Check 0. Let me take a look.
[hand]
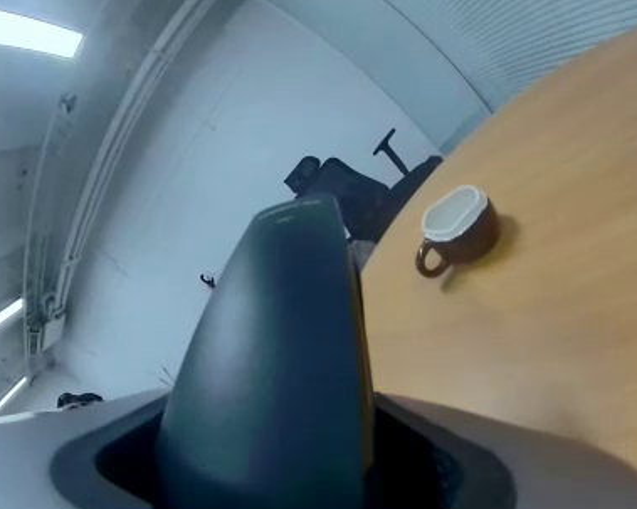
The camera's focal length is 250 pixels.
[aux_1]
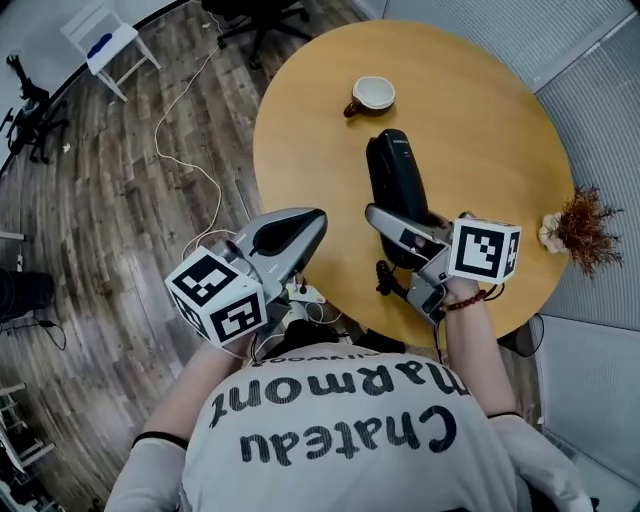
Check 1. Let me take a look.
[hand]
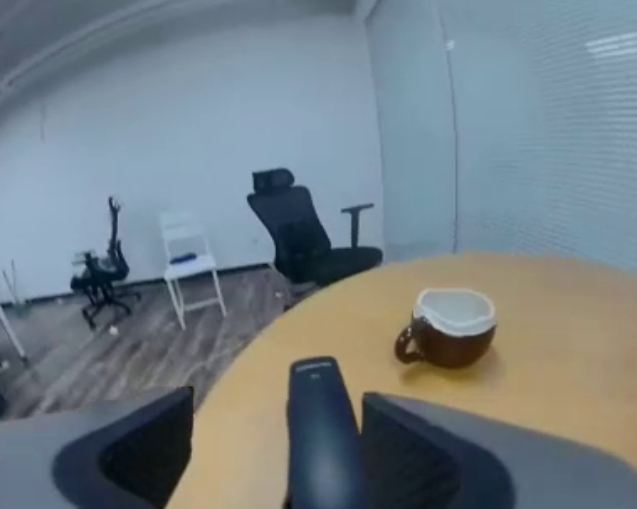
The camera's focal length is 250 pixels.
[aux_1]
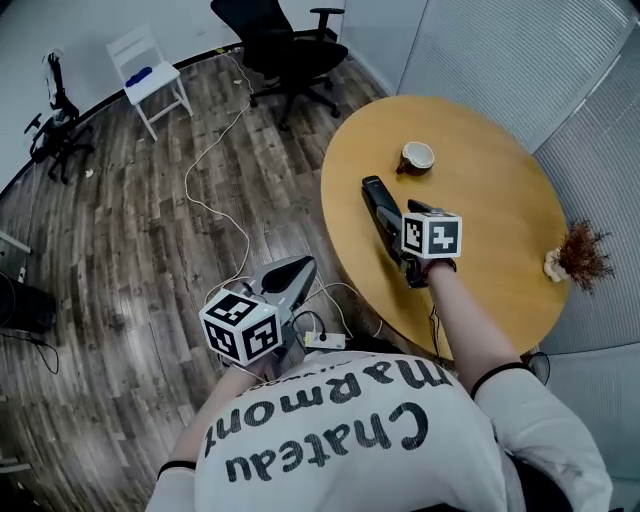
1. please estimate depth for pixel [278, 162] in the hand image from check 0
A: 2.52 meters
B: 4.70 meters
A
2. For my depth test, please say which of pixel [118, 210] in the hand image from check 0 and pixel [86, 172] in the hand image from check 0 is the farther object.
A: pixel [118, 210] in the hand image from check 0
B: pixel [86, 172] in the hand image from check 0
A
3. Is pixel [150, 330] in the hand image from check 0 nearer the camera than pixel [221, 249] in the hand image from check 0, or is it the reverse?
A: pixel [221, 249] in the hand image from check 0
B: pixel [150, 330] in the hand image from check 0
A
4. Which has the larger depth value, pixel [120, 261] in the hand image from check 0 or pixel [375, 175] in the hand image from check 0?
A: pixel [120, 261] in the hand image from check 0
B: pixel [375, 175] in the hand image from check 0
A
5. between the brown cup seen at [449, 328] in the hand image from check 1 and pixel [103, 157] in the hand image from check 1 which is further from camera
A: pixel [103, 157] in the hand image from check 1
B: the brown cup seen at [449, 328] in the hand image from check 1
A
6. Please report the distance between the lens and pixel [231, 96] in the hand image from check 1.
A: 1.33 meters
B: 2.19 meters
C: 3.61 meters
B
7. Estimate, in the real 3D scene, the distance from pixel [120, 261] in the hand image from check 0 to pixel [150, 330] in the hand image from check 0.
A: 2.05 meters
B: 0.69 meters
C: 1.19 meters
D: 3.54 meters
C
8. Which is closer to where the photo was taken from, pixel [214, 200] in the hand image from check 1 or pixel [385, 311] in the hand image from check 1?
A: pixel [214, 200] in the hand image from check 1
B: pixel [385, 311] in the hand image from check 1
B
